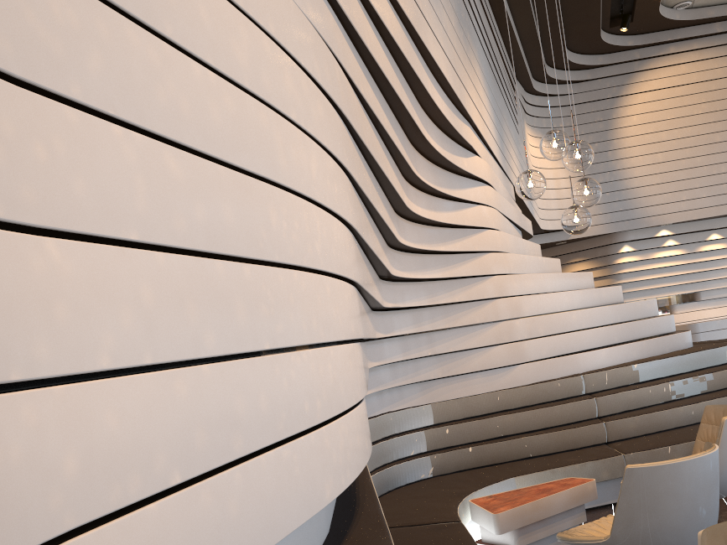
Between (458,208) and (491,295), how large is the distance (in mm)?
778

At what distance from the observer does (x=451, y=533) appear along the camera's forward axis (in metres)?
3.76

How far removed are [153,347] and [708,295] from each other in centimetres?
1505

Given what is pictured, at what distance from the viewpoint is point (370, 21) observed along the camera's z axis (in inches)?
120

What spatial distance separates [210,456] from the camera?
3.77 feet

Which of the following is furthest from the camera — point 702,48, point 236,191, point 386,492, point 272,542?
point 702,48

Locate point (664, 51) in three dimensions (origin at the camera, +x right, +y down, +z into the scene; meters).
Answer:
(5.17, -3.76, 13.51)

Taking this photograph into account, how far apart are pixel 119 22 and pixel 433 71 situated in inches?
134

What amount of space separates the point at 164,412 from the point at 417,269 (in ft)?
13.3

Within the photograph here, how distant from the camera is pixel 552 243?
13804mm

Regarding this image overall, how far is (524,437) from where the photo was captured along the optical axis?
5534 mm

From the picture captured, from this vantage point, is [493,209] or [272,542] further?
[493,209]

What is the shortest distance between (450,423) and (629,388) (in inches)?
65.6

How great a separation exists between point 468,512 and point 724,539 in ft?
8.53

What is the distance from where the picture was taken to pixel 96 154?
1.02m

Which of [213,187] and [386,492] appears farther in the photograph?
[386,492]

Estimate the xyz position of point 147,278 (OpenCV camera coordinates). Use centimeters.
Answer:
(-32, 1, 108)

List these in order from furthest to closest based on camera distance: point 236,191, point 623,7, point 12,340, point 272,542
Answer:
point 623,7
point 236,191
point 272,542
point 12,340

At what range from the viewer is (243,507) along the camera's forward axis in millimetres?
1221

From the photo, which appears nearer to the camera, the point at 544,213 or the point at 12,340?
the point at 12,340

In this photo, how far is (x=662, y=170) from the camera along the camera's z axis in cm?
1348

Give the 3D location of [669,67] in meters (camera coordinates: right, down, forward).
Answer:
(5.31, -3.52, 13.59)

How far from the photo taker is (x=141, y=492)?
0.96 meters
